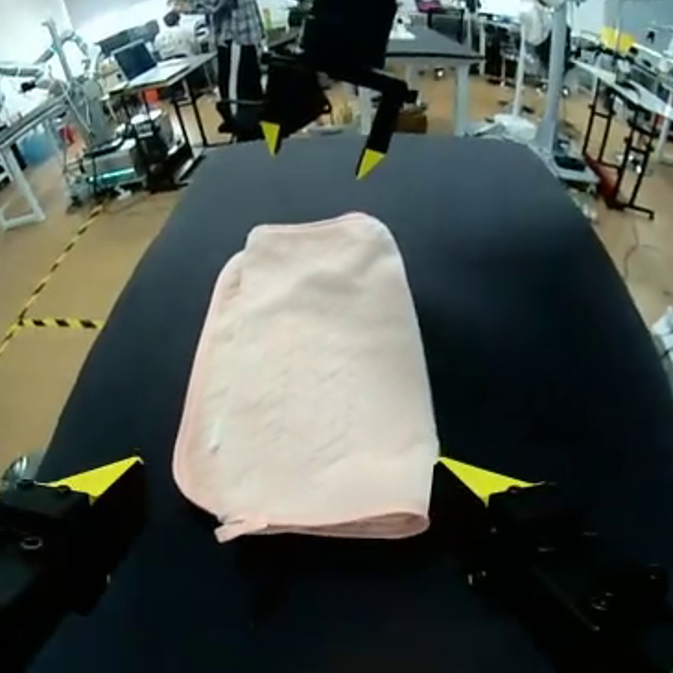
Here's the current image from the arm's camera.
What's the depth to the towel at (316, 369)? 34.5 cm
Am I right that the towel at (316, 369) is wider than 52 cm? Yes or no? no
